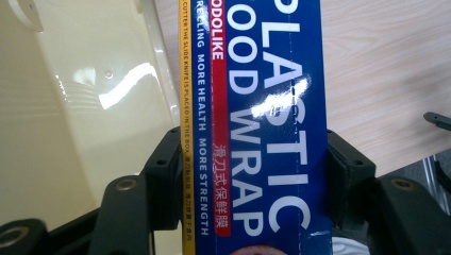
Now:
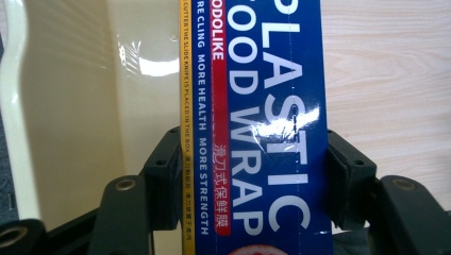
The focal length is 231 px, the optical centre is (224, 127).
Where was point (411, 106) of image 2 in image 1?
[338, 86]
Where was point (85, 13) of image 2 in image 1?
[21, 77]
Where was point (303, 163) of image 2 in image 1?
moved
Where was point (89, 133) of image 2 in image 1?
[43, 172]
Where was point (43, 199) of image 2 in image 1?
out of view
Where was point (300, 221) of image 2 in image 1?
moved
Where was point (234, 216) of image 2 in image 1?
moved
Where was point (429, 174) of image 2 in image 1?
[370, 142]
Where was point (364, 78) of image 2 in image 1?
hidden
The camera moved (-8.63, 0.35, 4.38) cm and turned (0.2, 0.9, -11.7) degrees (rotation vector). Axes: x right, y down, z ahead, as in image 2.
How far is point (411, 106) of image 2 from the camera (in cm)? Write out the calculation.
In image 1: (338, 86)
Lens distortion: small
Without the rotation = (338, 86) rotated by (-0.2, -0.9, 11.7) degrees = (339, 111)
Disparity in x = 339 - 411 = -72 px
Pixels from centre = 339 - 224 = 115 px
Depth = (focal length * move right - pixels from centre * move ahead) / disparity = (231 * (-8.63) - 115 * 4.38) / (-72) = (-1993.53 - 503.7) / (-72) = -2497.23 / (-72) = 34.7 cm
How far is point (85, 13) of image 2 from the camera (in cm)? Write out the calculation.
In image 1: (21, 77)
Lens distortion: small
Without the rotation = (21, 77) rotated by (-0.2, -0.9, 11.7) degrees = (29, 36)
Disparity in x = 29 - 85 = -56 px
Pixels from centre = 29 - 224 = -195 px
Depth = (focal length * move right - pixels from centre * move ahead) / disparity = (231 * (-8.63) - (-195) * 4.38) / (-56) = (-1993.53 - (-854.1)) / (-56) = -1139.43 / (-56) = 20.3 cm
